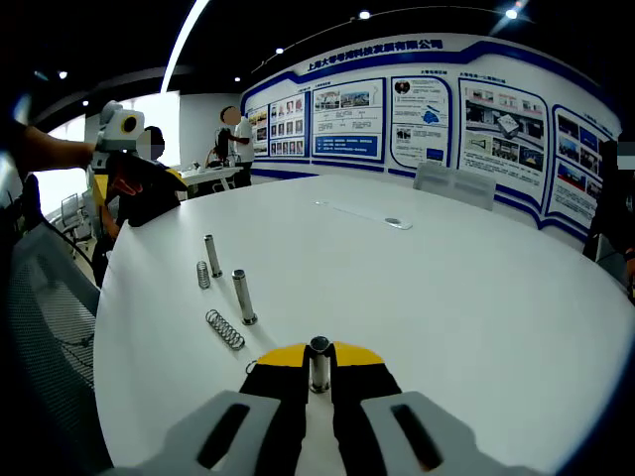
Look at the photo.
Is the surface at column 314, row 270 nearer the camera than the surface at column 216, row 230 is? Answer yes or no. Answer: Yes.
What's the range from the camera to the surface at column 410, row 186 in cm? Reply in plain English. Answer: The surface at column 410, row 186 sits about 207.8 centimeters away.
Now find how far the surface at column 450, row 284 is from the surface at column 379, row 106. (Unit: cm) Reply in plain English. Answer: 240.1 centimeters or so.
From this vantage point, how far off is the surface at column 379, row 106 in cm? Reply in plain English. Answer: 194.1 centimeters or so.
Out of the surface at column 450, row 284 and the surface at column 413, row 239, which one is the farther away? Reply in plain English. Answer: My answer is the surface at column 413, row 239.
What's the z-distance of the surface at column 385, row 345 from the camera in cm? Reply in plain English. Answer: Around 16.9 centimeters.
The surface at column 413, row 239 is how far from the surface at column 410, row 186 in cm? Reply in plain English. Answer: About 196.8 centimeters.
